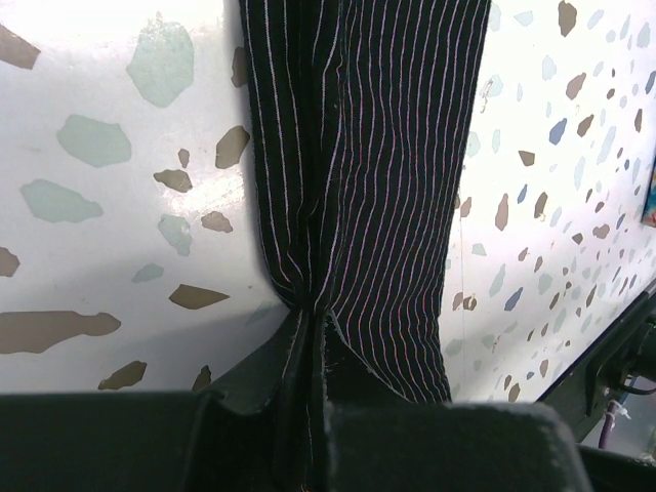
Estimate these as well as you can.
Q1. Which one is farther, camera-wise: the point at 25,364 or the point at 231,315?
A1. the point at 231,315

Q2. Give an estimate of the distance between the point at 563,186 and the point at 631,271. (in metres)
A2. 0.200 m

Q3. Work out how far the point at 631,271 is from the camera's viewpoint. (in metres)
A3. 0.376 m

